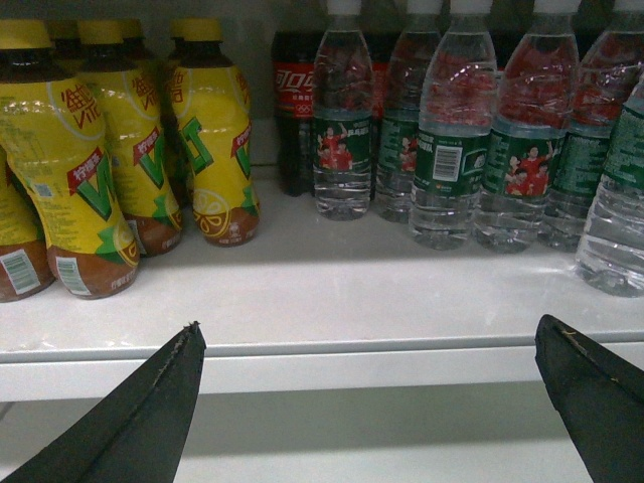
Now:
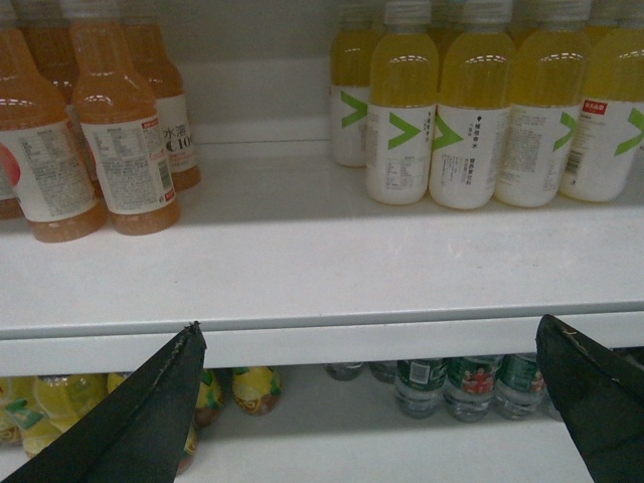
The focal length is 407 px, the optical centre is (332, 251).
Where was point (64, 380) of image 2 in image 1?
out of view
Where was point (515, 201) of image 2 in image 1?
out of view
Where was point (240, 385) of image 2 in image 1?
[203, 192]
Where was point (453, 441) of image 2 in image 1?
[491, 269]
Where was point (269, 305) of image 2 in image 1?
out of view
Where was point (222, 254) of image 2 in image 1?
out of view
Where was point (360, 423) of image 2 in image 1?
[364, 254]
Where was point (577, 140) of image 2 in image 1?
out of view
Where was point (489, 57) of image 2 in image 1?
out of view
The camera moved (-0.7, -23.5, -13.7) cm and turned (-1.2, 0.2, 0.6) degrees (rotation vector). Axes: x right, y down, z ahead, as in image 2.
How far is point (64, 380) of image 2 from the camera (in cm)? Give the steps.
Same point in image 1: out of view, so can't triangulate
Depth by eye ≈ 38.9 cm
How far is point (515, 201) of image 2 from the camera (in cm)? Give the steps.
Same point in image 1: out of view, so can't triangulate
Depth by eye ≈ 40.8 cm
